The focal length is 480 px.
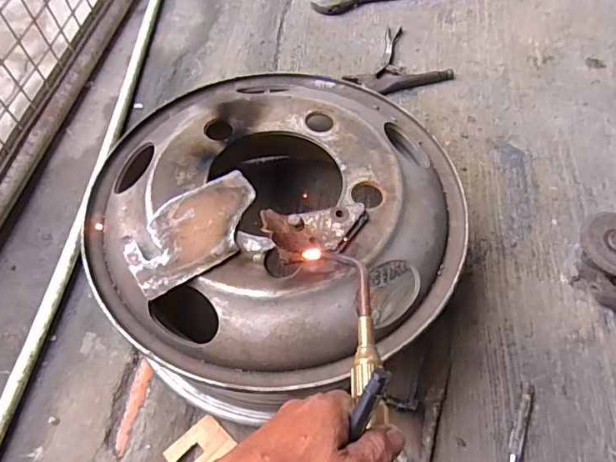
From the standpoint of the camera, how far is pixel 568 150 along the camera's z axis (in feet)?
2.693

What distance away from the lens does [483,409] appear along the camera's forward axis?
0.604 metres

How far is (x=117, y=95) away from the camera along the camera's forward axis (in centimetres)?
91.4

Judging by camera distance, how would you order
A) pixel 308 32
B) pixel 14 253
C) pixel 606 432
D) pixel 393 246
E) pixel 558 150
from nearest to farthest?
pixel 393 246
pixel 606 432
pixel 14 253
pixel 558 150
pixel 308 32

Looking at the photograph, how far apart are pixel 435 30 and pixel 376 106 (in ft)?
1.532

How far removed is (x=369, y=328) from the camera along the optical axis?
1.247 ft

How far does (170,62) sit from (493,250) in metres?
0.717

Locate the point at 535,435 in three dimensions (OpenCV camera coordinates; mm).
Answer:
(279, 251, 584)

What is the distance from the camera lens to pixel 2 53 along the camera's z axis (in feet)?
2.427

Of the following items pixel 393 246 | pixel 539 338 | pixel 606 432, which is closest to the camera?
pixel 393 246

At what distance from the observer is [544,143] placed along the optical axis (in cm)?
83.1

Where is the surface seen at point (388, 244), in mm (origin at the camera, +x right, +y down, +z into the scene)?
(82, 14, 485)

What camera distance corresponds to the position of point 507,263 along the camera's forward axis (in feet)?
2.327

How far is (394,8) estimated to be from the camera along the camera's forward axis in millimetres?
1046

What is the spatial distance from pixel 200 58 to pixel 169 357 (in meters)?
0.692

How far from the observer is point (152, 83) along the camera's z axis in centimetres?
93.5

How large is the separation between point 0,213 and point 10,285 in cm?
12.2

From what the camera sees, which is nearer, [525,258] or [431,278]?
[431,278]

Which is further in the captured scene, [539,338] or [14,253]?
[14,253]

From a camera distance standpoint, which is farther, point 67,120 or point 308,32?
point 308,32

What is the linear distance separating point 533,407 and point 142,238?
0.514m

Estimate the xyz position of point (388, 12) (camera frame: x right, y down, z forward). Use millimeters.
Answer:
(176, -477, 1039)

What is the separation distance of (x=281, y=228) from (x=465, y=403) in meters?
0.346
